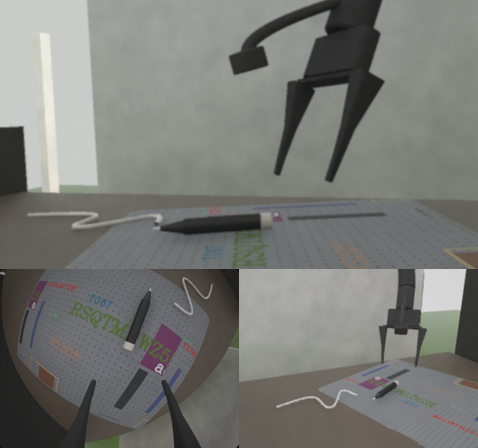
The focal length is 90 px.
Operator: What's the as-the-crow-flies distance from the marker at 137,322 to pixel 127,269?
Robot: The real-world distance between the marker at 137,322 and pixel 127,269 is approximately 13.9 centimeters.
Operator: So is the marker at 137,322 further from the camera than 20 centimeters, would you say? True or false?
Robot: False.
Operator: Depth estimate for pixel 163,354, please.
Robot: Pixel 163,354 is at a depth of 17.5 centimeters.
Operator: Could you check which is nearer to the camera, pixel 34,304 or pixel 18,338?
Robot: Pixel 34,304 and pixel 18,338 differ in depth, and the closer of them is pixel 34,304.
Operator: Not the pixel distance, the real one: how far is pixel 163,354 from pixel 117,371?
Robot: In the real scene, pixel 163,354 and pixel 117,371 are separated by 10.2 centimeters, point to point.
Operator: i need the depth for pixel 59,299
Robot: The distance from the camera to pixel 59,299 comes out to 15.4 centimeters.
